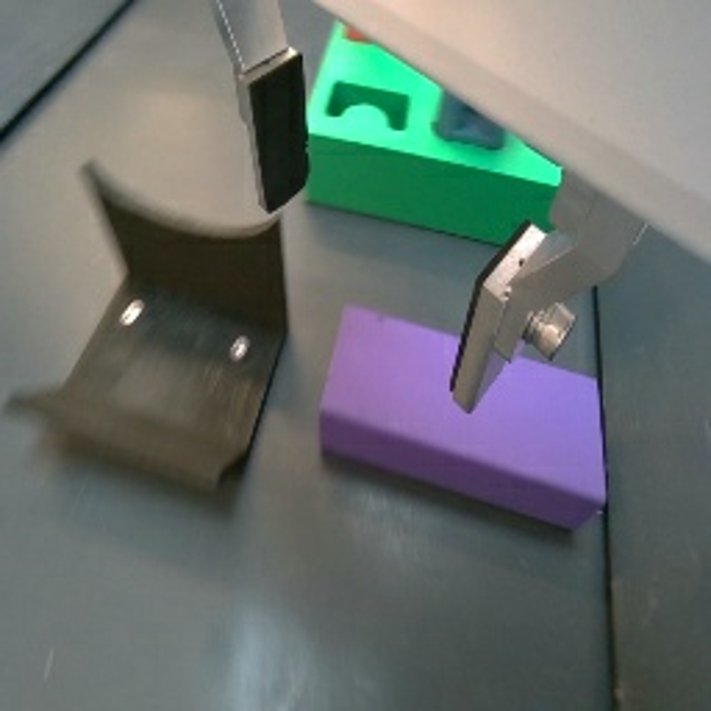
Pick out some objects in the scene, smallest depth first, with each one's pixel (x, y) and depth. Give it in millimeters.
1. purple block: [534, 442], 228 mm
2. black metal bracket: [173, 381], 267 mm
3. green block: [376, 148], 309 mm

